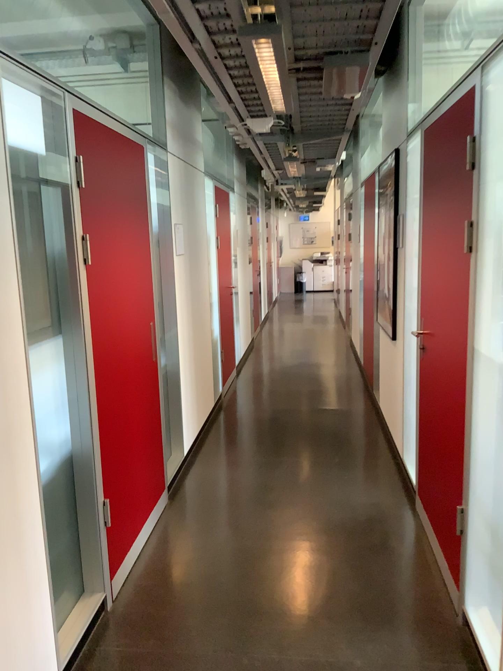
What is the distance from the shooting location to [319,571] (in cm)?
266

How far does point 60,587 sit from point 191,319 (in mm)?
2332

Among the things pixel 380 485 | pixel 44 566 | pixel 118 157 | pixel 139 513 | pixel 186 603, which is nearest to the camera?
pixel 44 566

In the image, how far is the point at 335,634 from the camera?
2244 millimetres

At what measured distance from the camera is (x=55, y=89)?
201cm

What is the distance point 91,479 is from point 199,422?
227cm

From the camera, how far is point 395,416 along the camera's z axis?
161 inches

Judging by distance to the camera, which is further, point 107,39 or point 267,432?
point 267,432

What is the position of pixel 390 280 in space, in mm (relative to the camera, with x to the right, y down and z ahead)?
(1037, -353, 4125)

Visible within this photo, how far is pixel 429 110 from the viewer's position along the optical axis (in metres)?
2.67

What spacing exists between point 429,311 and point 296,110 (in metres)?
1.42

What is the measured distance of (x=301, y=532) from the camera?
3020mm

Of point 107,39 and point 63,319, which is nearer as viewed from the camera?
point 63,319

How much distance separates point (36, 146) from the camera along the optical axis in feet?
6.42

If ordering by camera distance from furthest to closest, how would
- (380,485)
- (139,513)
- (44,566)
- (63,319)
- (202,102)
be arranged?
(202,102) → (380,485) → (139,513) → (63,319) → (44,566)

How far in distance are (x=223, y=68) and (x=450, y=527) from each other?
7.12ft

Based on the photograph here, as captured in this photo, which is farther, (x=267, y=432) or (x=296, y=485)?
(x=267, y=432)

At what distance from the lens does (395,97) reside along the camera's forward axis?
3930 mm

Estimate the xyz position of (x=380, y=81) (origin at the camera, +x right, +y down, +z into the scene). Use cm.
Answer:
(95, -181, 408)

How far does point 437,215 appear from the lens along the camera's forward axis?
2594 millimetres

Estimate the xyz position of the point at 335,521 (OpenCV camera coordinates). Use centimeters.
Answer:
(48, 108, 312)

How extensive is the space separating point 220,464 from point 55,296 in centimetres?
220

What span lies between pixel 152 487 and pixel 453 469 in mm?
1627
